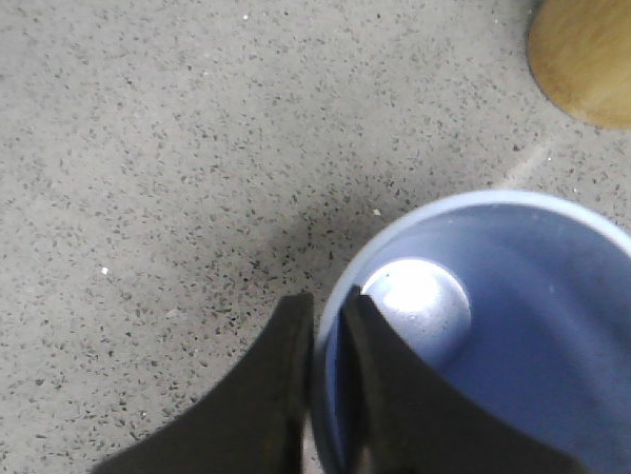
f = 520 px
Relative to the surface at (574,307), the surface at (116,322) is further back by 0.086 m.
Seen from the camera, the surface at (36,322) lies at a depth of 0.228 m.
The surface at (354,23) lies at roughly 0.251 m from the camera.
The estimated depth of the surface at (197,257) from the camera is 0.231 m.
